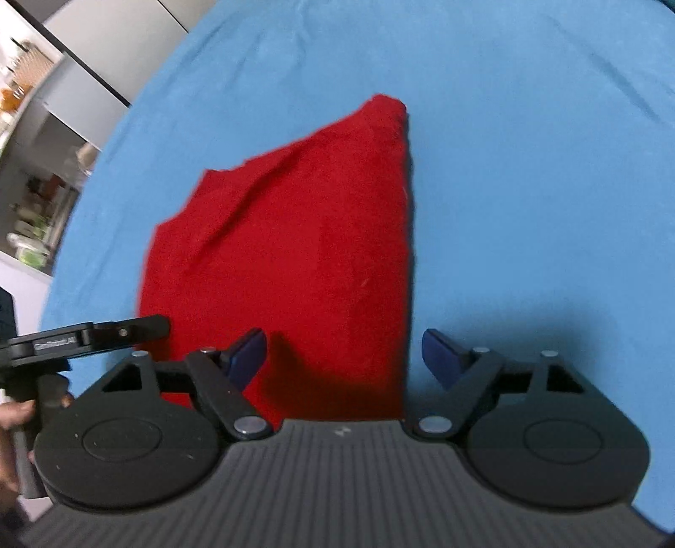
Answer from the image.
1. How far away from the viewer does the spot at 507,379 sit? A rough figure will do.
The camera is 8 cm from the spot at 507,379.
2. Need depth of the spot at 509,213 from the camera. A rough figure will do.
About 15 cm from the camera.
3. Tell me if the spot at 583,293 is beyond 20 cm from the camera. Write 1 for yes and 0 for no.
0
4. Is the spot at 426,13 nearer to the camera than the spot at 225,95, or the other way round?
The spot at 426,13, I think.
5. Has the spot at 140,301 got more than 16 cm of space between it and the camera? Write 1 for yes and 0 for no.
1
6. Say the depth of the spot at 90,271. A rough figure will do.
Depth: 32 cm.
7. Estimate the real-world distance between the spot at 140,301 and the spot at 426,13. A rough figure will do.
Estimated: 42 cm.
8. What is the Euclidean distance between the spot at 90,271 and the spot at 507,379? A rough figure will do.
They're about 46 cm apart.
